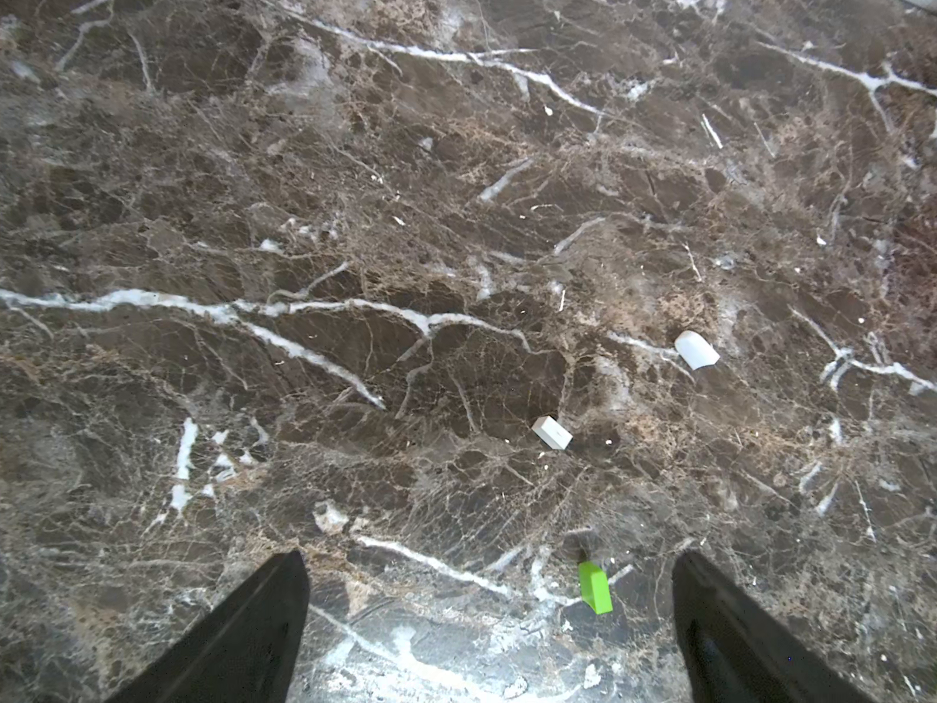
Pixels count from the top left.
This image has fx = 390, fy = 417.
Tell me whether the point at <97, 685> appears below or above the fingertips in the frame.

below

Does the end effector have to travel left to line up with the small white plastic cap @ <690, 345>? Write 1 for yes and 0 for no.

0

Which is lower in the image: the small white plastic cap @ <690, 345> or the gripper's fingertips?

the gripper's fingertips

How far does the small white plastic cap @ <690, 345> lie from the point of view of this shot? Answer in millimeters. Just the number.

227

